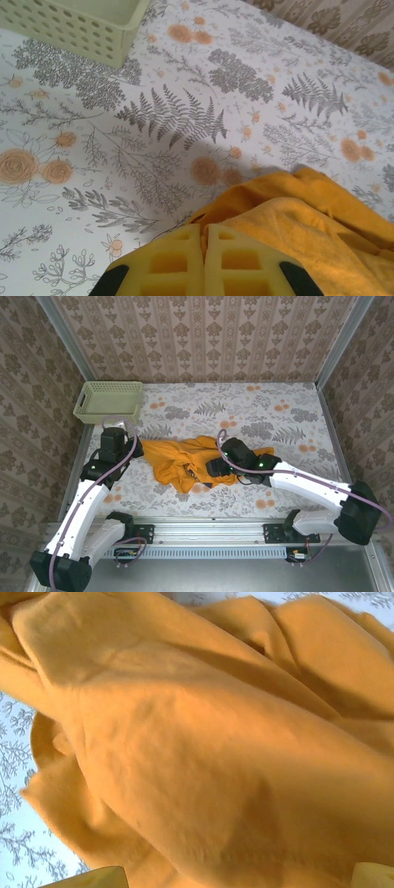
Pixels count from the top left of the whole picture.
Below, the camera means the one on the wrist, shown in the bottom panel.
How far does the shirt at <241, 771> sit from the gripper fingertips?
Right now, the shirt at <241, 771> is 1.8 in from the gripper tips.
